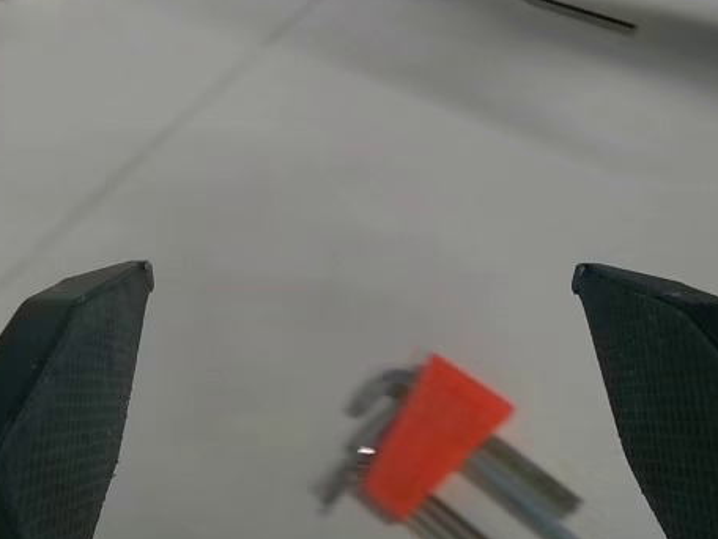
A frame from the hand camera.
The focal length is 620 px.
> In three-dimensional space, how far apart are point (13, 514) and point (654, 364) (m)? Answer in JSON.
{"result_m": 0.078}
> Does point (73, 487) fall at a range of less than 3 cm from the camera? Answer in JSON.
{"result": false}
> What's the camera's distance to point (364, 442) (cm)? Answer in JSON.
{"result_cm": 19.5}
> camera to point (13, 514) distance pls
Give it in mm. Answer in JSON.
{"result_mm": 57}
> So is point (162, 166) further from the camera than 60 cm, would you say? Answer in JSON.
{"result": false}
